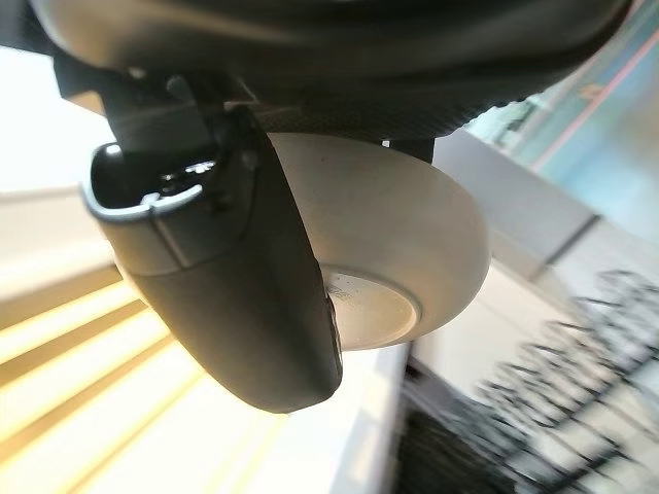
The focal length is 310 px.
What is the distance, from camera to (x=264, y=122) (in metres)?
0.07

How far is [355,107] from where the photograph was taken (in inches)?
2.46

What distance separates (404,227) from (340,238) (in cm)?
2.1

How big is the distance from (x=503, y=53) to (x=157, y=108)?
0.06 meters

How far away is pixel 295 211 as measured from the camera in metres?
0.07

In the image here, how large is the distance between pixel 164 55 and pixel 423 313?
4.41 inches

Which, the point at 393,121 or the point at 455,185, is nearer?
the point at 393,121

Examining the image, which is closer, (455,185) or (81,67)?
(81,67)

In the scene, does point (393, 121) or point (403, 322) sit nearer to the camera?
point (393, 121)

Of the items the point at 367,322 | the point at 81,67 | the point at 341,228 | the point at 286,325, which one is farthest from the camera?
the point at 367,322

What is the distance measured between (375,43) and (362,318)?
0.345 feet

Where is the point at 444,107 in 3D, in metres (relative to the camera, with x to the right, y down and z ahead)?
(0.023, -0.030, 0.063)

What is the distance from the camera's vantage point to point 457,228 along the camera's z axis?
0.11 meters

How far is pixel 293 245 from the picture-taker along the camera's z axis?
6.4cm

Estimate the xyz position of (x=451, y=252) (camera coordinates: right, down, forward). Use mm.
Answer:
(42, -2, 107)

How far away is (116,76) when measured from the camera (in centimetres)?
4.5

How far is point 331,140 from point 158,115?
5.3cm

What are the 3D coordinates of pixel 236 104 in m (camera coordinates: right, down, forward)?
(-0.016, -0.026, 0.053)

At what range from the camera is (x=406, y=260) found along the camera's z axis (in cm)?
10.3

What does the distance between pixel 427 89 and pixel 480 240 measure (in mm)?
73

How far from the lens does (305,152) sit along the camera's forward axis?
0.304 feet

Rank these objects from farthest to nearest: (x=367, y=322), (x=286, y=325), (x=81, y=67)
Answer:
(x=367, y=322) → (x=286, y=325) → (x=81, y=67)

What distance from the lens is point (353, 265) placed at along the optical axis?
100mm
